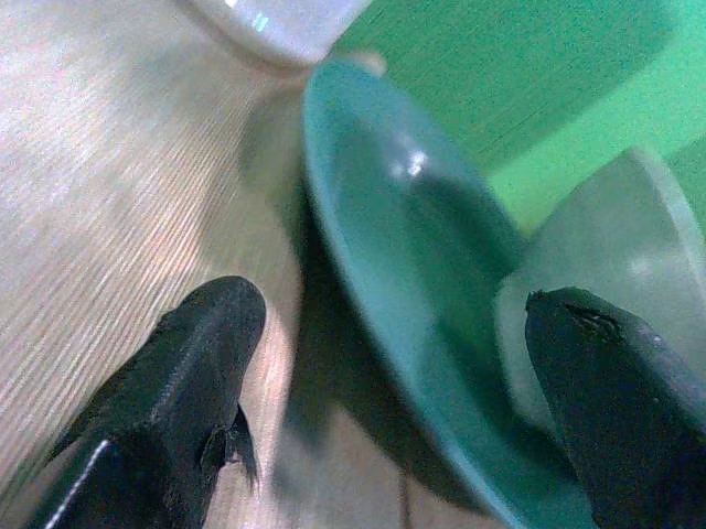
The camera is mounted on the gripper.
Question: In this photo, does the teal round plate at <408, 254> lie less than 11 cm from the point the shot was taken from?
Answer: no

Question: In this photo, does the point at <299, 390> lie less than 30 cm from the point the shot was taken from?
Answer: yes

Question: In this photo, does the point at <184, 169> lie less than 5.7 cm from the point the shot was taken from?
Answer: no

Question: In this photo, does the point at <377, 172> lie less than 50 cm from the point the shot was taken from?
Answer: yes

